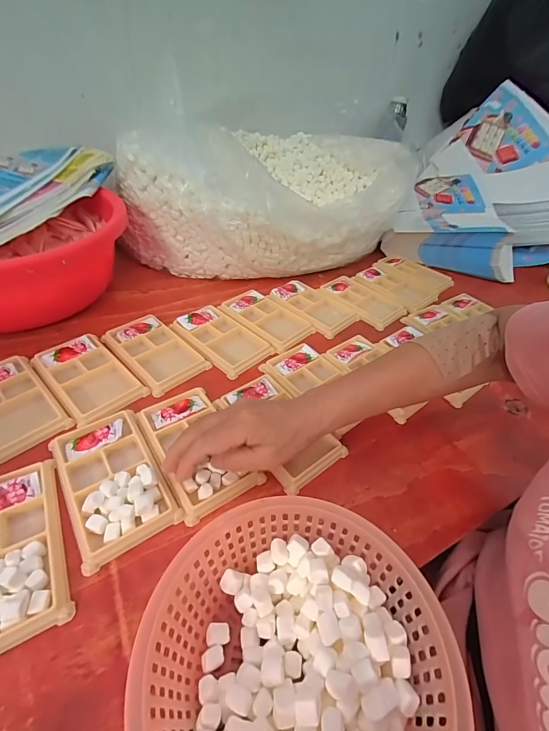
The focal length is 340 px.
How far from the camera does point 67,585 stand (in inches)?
9.88

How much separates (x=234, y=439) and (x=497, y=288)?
0.620 m

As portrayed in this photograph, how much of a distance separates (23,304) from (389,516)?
1.524ft

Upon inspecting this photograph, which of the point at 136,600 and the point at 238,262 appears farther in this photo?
the point at 238,262

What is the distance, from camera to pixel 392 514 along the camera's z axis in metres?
0.312

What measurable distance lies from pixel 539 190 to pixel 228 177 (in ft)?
2.217

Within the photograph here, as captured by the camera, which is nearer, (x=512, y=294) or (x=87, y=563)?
(x=87, y=563)

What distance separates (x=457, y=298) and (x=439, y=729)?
551 mm

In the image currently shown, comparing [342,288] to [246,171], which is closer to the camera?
[246,171]

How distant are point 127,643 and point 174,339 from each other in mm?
316

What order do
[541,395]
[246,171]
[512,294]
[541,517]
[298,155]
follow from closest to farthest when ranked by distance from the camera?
1. [541,517]
2. [541,395]
3. [246,171]
4. [512,294]
5. [298,155]

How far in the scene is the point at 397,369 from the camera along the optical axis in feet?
1.070

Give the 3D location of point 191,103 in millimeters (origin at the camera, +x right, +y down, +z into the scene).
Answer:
(-235, -743, 958)

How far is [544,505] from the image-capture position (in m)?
0.230

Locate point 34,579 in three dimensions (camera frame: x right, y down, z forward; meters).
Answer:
(-0.173, 0.155, 0.244)

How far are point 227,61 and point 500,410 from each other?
0.916m

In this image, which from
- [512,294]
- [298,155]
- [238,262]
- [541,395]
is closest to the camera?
[541,395]

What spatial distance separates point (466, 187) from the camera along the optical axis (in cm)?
76.5

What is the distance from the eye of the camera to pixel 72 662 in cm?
22.3

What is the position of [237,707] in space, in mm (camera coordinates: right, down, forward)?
(-21, 198, 196)

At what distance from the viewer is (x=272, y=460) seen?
0.288 m

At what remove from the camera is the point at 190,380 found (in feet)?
1.348

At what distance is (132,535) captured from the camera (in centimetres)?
27.4
